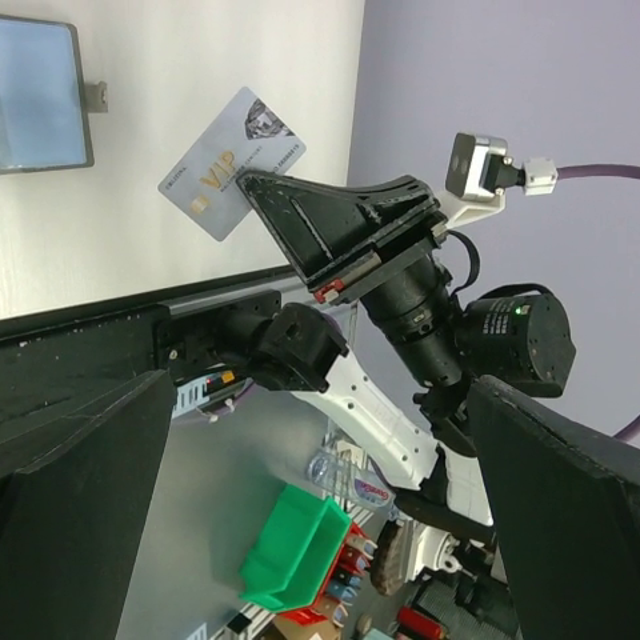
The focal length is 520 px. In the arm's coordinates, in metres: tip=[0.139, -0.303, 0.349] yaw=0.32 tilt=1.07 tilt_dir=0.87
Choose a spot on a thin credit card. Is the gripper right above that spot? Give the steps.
Thin credit card: pixel (246, 139)
Where the gripper would land: left of the picture
Offset right in the picture ≈ 0.153 m
Offset up in the picture ≈ 0.056 m
Picture right, in the arm's axes = (cos(yaw), sin(yaw)) = (cos(0.32), sin(0.32)) = (0.949, 0.315)
Picture up, in the arm's axes = (-sin(yaw), cos(yaw)) = (-0.315, 0.949)
Move = offset right × picture right + offset up × picture up = 0.153 × (0.949, 0.315) + 0.056 × (-0.315, 0.949) = (0.128, 0.101) m
Target = tip + move = (0.139, -0.303) + (0.128, 0.101) = (0.267, -0.202) m
Length of the move = √(0.128² + 0.101²) = 0.163 m
Lined up (within 0.02 m)? 0.163 ≥ 0.02, so no
